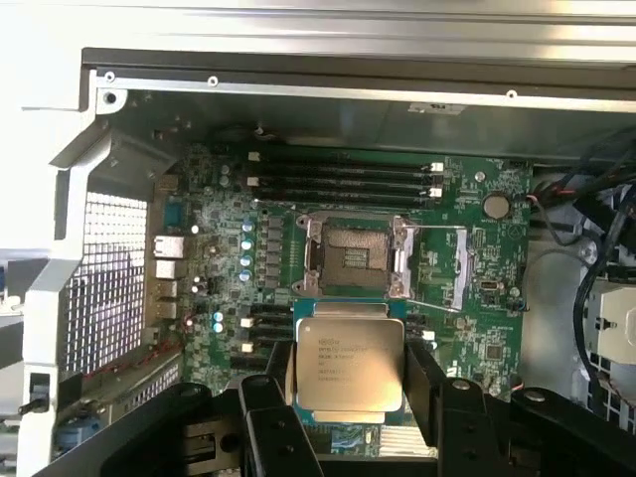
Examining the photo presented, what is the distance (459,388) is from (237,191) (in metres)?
0.272

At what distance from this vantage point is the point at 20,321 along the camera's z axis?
0.344 metres

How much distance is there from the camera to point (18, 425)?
0.343 m

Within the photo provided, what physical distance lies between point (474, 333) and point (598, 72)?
21.9 centimetres

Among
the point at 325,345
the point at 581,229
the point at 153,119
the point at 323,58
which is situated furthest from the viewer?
the point at 581,229

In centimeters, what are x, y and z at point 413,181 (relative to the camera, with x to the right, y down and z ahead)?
(8.1, -5.2, 32.7)

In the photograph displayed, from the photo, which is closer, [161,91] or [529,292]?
[161,91]

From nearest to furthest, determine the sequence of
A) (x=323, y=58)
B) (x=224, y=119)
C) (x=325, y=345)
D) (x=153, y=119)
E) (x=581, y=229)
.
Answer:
(x=325, y=345), (x=323, y=58), (x=153, y=119), (x=224, y=119), (x=581, y=229)

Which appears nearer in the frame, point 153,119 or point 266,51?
point 266,51

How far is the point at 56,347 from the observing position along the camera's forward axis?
190mm

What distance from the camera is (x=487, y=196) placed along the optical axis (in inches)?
12.85

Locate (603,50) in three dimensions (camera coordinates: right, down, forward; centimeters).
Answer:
(13.2, -8.9, 17.9)

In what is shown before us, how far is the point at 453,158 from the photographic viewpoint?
330mm

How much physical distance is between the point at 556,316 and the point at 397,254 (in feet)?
0.502

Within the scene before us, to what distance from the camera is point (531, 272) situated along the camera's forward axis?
0.341 meters

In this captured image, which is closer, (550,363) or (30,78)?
(30,78)

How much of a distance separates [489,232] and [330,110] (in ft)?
0.597

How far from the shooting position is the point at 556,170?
13.29 inches

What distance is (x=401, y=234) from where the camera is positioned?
1.070ft

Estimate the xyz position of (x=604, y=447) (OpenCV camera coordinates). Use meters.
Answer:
(0.057, 0.041, 0.077)

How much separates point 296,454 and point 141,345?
0.271 metres

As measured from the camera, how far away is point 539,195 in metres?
0.326

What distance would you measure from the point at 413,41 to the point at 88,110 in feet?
0.526
